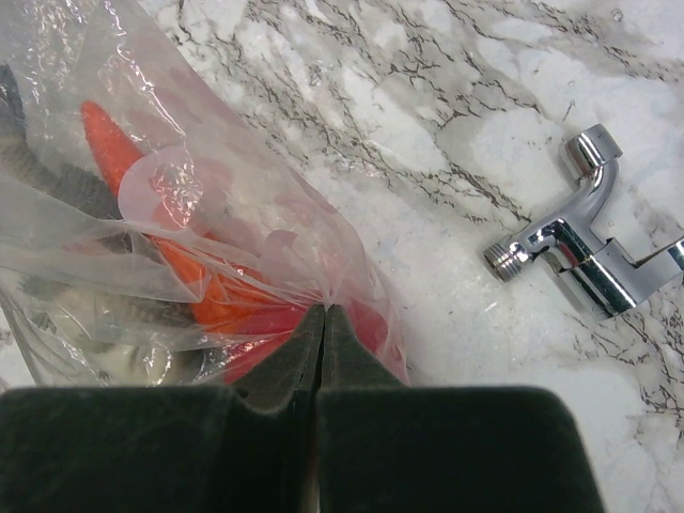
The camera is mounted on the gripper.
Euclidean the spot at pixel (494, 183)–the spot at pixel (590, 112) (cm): 5.9
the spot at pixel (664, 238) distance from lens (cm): 20.8
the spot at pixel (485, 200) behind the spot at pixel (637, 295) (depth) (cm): 3.5
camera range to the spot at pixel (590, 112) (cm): 21.1
